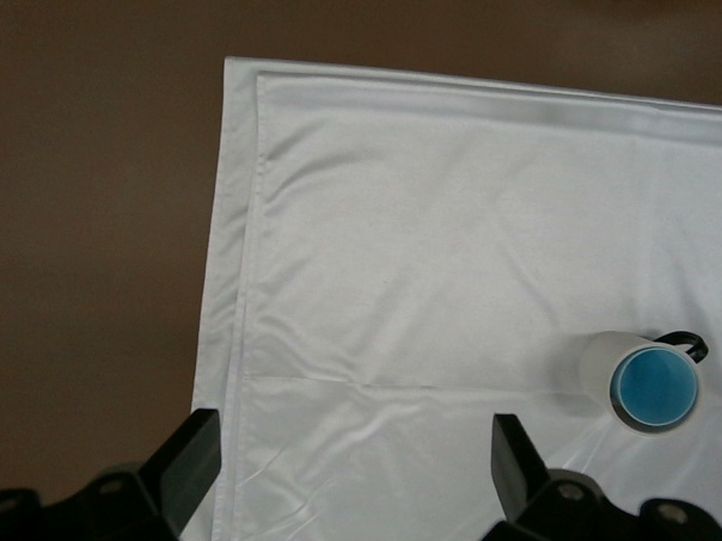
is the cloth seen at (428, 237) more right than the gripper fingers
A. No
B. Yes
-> B
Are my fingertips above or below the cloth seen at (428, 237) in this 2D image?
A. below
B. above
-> A
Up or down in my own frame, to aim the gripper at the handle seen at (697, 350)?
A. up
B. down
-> B
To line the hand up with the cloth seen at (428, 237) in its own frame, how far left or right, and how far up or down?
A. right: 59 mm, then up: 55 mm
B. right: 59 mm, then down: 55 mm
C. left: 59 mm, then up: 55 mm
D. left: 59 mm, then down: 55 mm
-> A
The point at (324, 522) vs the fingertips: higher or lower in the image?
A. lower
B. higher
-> A
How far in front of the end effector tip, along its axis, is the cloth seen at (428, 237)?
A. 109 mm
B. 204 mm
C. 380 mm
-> C
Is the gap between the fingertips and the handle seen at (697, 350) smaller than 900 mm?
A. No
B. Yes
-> B
